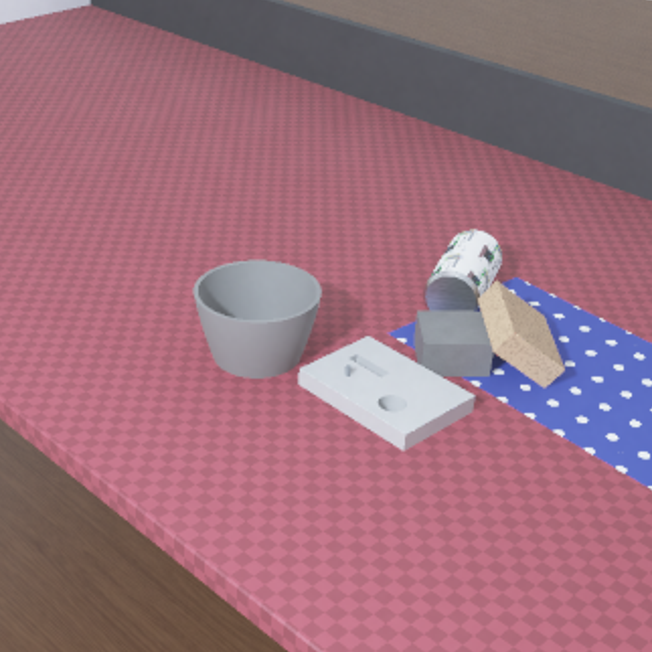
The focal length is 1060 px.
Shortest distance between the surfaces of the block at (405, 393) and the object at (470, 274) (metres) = 0.100
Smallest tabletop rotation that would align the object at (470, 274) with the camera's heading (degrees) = 18
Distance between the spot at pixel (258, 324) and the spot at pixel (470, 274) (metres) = 0.277
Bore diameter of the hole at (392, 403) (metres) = 0.029
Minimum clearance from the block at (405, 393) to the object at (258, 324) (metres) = 0.019
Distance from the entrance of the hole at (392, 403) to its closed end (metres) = 0.018
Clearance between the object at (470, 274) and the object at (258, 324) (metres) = 0.145
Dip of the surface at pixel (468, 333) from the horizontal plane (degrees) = 0
